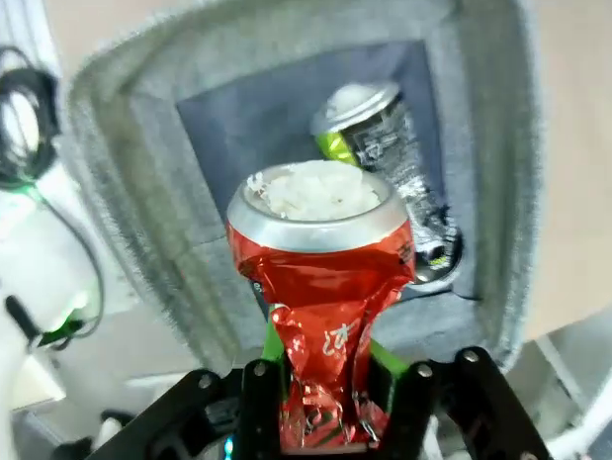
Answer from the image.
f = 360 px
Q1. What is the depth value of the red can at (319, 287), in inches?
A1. The camera is 4.3 inches from the red can at (319, 287).

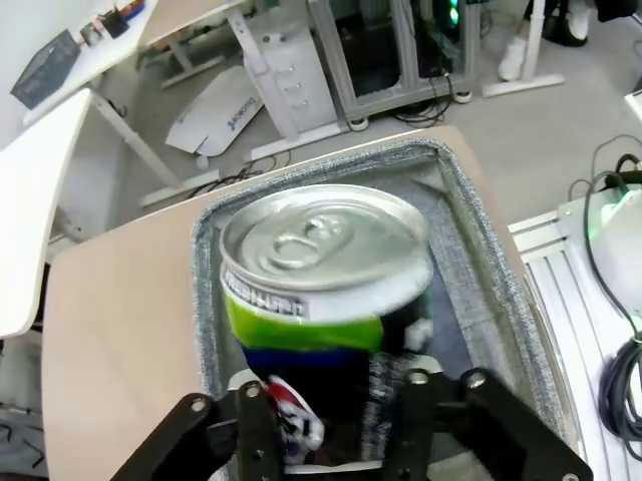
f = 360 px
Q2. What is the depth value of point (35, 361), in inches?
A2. The camera is 53.1 inches from point (35, 361).

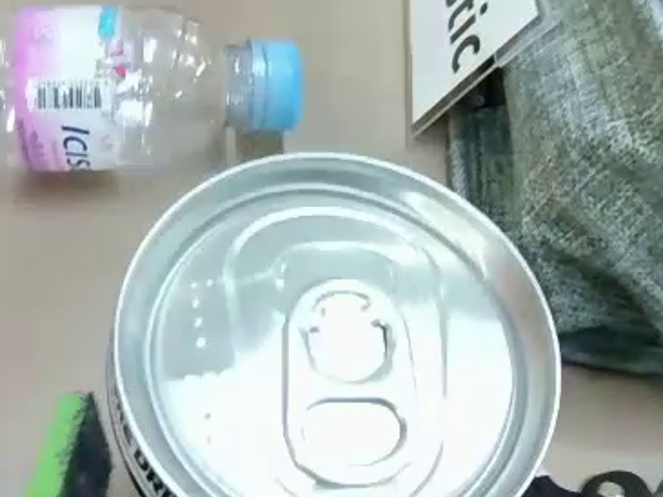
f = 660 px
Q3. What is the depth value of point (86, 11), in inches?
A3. The camera is 7.5 inches from point (86, 11).

